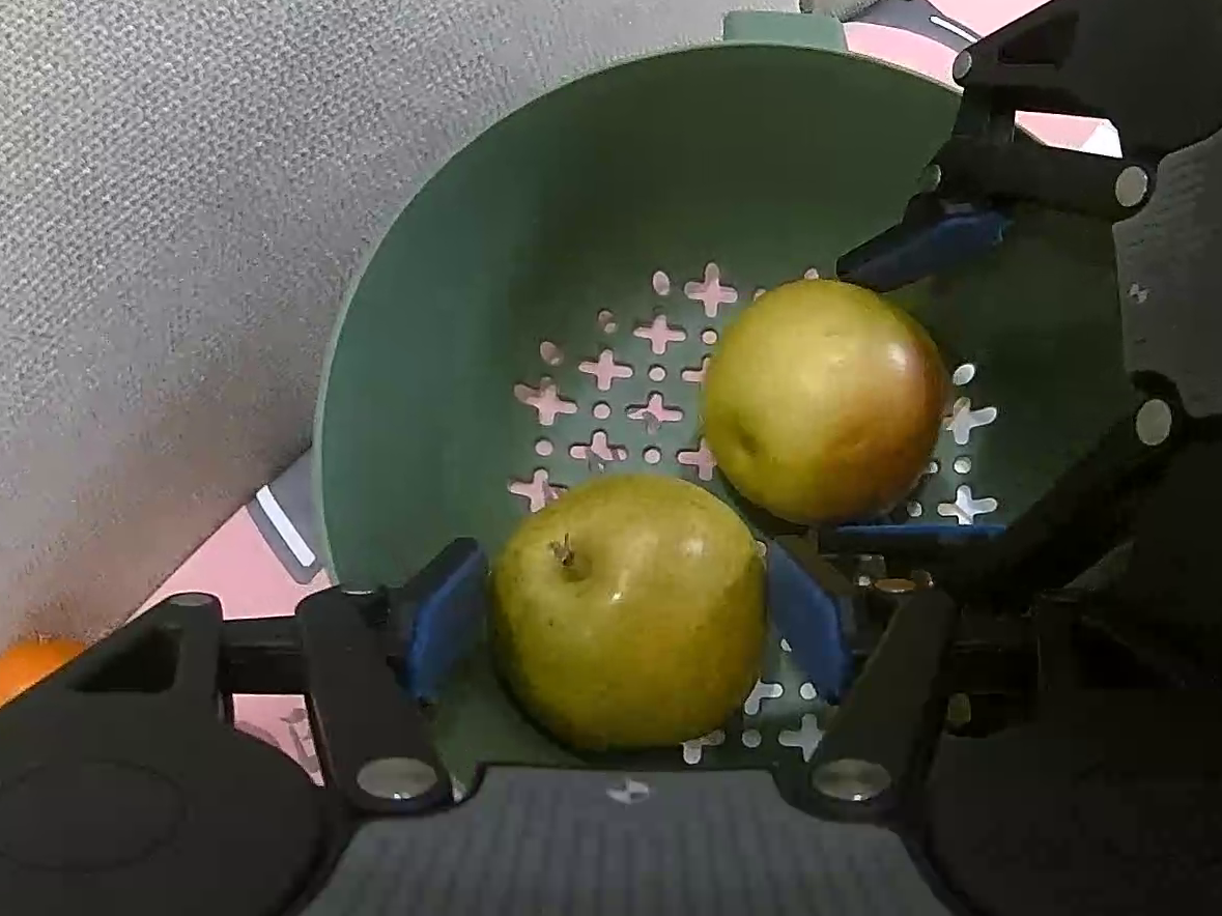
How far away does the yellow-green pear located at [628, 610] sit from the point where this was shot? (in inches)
4.6 in
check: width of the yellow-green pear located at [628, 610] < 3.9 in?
Yep
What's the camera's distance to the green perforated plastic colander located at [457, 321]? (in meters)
0.178 m
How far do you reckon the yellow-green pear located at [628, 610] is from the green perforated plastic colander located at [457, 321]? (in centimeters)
8.7 cm
